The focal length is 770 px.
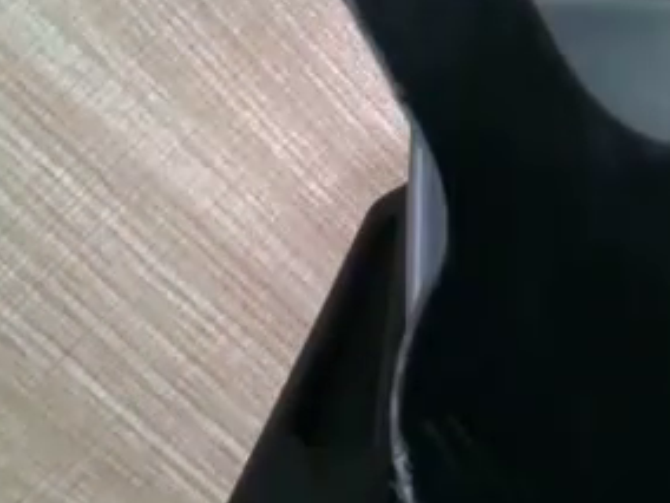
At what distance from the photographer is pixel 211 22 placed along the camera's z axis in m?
0.23

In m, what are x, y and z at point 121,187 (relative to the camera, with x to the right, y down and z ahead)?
(-0.059, -0.018, 0.233)

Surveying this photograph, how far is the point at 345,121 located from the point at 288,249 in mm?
42

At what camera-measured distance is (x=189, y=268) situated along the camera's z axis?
234mm

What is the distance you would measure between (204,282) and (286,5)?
0.09 m

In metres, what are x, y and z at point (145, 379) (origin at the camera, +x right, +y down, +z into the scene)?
(-0.053, 0.037, 0.234)

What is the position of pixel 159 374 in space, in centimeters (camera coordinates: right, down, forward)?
(-4.9, 3.5, 23.4)

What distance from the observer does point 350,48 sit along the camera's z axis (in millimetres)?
234

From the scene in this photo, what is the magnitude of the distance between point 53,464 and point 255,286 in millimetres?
74

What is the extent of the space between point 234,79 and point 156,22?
2.6 centimetres

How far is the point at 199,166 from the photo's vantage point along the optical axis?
0.765ft

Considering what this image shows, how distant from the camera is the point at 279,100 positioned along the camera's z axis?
234 mm

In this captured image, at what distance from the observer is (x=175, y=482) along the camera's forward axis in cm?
23.5

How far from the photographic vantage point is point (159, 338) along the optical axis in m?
0.23

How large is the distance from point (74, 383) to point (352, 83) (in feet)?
0.39

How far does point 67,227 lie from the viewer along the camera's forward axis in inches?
9.16

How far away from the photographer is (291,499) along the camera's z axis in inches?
3.08

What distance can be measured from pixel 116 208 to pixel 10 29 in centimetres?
5.6

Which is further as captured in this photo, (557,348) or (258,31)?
(258,31)
